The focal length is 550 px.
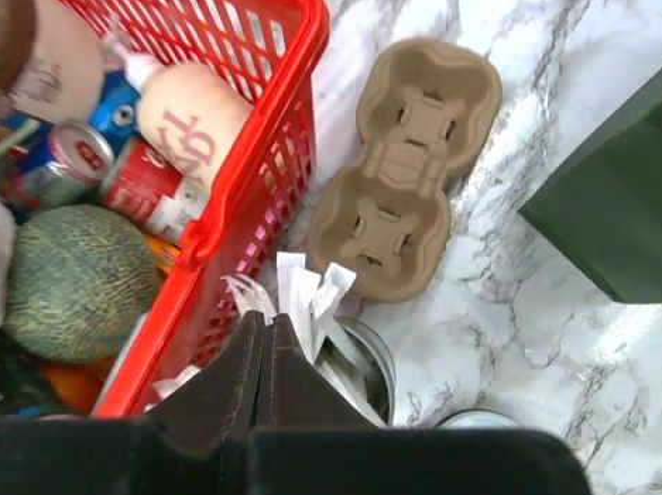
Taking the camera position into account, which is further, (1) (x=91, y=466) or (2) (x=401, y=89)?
(2) (x=401, y=89)

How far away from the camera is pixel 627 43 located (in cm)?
50.1

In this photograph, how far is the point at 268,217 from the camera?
43.9cm

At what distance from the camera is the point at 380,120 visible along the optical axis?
0.471 metres

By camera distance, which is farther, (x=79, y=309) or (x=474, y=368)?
(x=474, y=368)

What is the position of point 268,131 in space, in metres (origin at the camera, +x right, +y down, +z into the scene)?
(-0.032, -0.059, 0.280)

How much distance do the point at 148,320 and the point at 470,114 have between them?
0.304 meters

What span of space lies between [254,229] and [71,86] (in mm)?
172

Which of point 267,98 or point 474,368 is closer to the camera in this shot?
point 267,98

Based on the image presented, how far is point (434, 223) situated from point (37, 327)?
301 millimetres

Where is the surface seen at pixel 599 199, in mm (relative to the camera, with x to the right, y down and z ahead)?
(160, -29, 342)

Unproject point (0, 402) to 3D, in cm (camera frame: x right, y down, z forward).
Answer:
(-21.0, 9.9, 33.4)

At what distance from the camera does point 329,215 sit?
17.74 inches

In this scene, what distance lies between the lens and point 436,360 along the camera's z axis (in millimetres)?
484

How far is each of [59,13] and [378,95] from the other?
0.248 m

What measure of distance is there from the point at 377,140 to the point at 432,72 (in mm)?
74

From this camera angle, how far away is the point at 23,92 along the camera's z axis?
35.8 cm

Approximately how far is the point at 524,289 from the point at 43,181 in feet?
1.303

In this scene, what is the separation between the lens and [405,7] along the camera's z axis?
20.90 inches

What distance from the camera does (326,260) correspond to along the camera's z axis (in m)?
0.454

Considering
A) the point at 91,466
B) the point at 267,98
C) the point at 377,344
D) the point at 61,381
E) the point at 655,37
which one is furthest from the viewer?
the point at 655,37

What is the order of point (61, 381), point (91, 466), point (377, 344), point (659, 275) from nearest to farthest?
point (91, 466) → point (659, 275) → point (61, 381) → point (377, 344)

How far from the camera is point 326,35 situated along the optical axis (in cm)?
29.0
